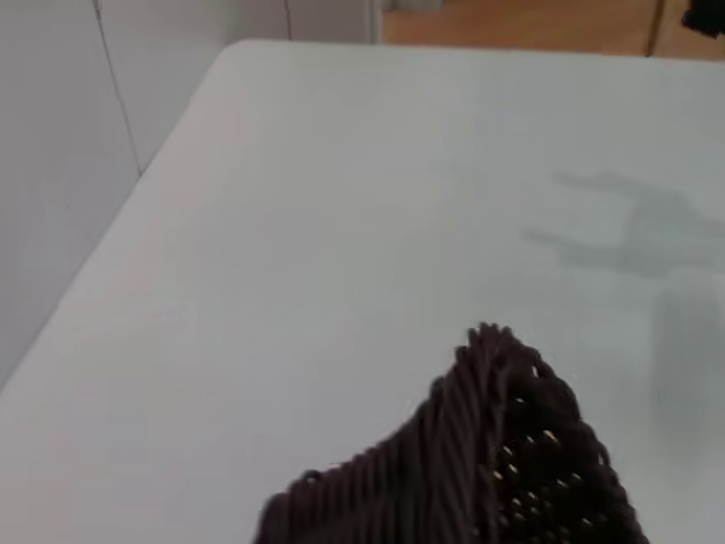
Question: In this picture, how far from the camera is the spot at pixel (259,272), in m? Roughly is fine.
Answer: about 0.59 meters

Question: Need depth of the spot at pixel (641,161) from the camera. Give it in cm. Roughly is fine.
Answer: about 66 centimeters

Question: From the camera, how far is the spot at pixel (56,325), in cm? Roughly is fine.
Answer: about 56 centimeters

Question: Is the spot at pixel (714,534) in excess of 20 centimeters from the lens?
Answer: yes

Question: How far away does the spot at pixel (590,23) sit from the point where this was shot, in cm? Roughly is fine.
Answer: about 264 centimeters

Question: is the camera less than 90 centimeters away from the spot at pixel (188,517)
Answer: yes

